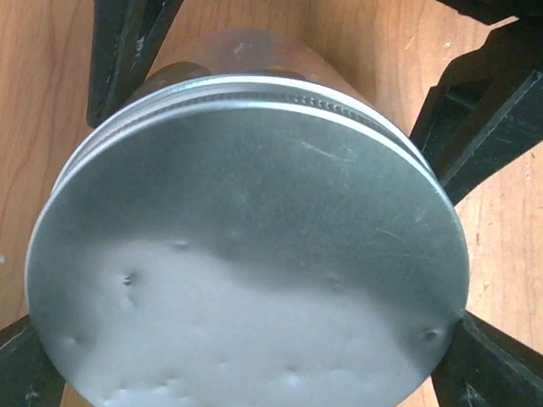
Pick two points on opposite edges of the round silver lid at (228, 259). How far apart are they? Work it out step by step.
Real size ≈ 7.9 cm
Endpoints: (27, 259), (467, 259)
Apparent size = 467 − 27 = 440 px
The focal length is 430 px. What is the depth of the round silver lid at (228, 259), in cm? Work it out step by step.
Distance from the camera = focal length × real size / apparent size = 430 × 7.9 / 440 = 7.7 cm
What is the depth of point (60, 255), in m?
0.07
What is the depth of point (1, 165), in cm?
19.5
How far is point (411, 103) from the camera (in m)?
0.19
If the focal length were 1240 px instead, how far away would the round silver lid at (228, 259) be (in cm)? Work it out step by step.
Distance from the camera = focal length × real size / apparent size = 1240 × 7.9 / 440 = 22.3 cm
